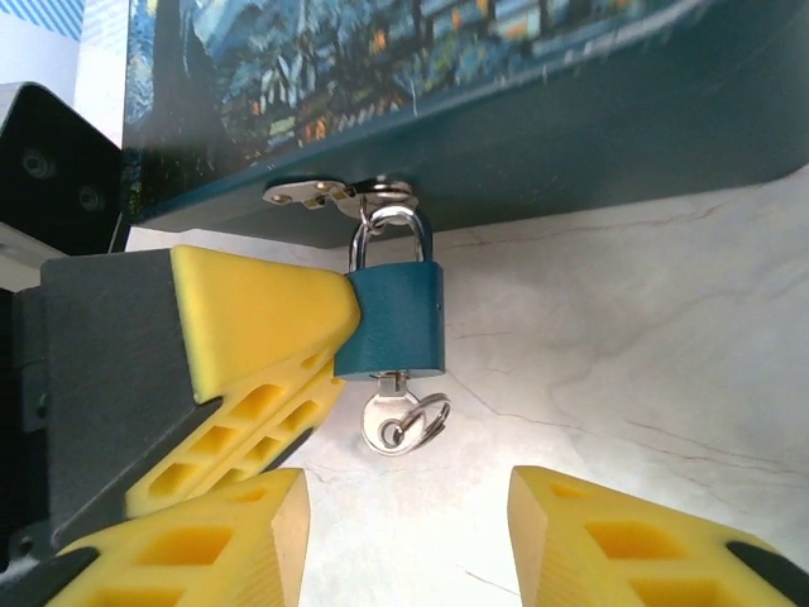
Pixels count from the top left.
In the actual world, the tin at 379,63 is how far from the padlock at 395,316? Approx. 0.05 meters.
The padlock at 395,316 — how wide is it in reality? Approx. 0.02 meters.
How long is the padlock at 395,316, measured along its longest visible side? Approx. 0.04 meters.
